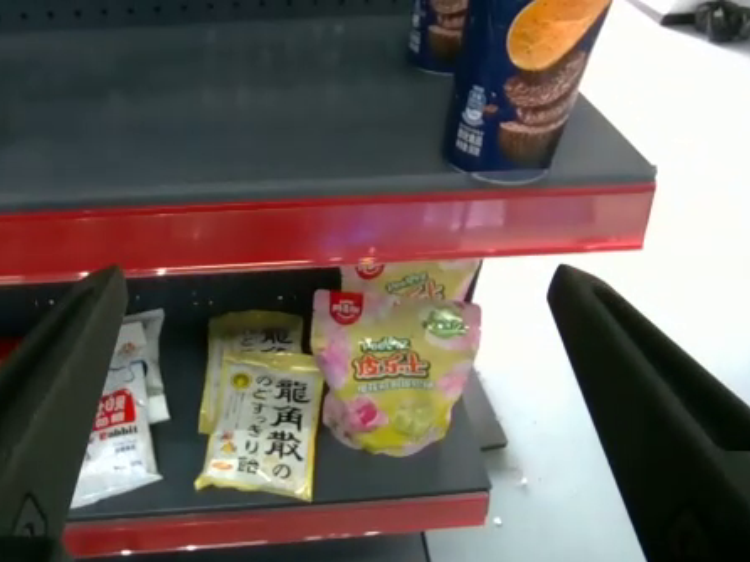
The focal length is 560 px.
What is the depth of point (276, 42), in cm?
48.1
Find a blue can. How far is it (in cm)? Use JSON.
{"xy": [532, 36], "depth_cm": 25.6}
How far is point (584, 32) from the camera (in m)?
0.260
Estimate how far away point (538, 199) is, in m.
0.316
